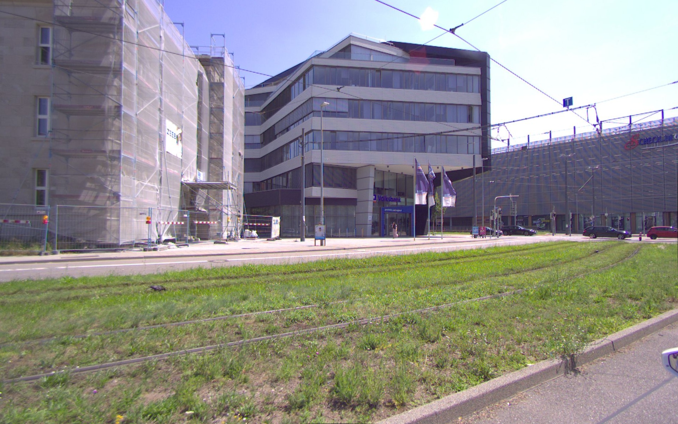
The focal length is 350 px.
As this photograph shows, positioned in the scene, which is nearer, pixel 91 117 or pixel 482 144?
pixel 91 117

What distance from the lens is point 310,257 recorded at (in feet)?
48.4

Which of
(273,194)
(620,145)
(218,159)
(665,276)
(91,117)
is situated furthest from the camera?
(620,145)

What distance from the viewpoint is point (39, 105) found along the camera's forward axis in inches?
771

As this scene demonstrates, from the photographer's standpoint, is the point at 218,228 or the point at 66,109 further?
the point at 218,228

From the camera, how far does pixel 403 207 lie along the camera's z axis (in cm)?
4509

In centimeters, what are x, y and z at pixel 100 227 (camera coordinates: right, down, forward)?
(-1206, 60, 1741)

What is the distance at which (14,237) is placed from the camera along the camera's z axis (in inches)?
621

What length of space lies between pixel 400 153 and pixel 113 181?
31362 millimetres

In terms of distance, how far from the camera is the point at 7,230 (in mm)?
17062

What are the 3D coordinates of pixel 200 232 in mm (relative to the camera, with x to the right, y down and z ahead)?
(-11982, 1448, 29581)

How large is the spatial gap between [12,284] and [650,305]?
41.1 ft

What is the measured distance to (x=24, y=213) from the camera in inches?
673

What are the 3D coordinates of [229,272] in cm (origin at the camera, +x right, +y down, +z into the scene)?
(-318, 159, 987)

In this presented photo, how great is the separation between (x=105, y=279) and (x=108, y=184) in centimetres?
1077

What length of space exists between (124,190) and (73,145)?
123 inches

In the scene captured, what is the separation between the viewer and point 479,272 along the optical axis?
9987 millimetres

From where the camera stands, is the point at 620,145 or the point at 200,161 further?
the point at 620,145

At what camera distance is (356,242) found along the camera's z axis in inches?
906

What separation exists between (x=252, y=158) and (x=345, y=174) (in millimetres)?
20787

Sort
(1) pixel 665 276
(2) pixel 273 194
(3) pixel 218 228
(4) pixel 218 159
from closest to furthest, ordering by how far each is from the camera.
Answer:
(1) pixel 665 276 → (4) pixel 218 159 → (3) pixel 218 228 → (2) pixel 273 194

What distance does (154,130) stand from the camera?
1978 cm

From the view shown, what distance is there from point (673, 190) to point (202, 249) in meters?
93.7
